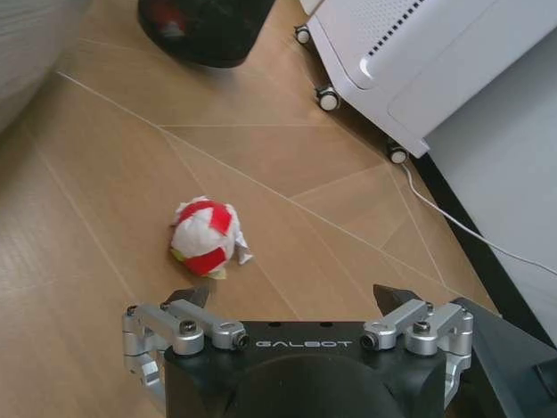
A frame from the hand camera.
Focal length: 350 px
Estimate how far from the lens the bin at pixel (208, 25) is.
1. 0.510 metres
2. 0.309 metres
1
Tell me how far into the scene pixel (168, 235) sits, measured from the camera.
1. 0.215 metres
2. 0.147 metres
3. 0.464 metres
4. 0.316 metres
4
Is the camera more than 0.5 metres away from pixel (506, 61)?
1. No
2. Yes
2
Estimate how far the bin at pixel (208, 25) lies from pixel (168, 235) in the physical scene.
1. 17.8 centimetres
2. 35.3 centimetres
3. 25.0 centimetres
2
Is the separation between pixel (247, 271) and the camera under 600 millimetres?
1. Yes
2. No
1
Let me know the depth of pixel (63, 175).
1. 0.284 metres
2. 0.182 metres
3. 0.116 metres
1
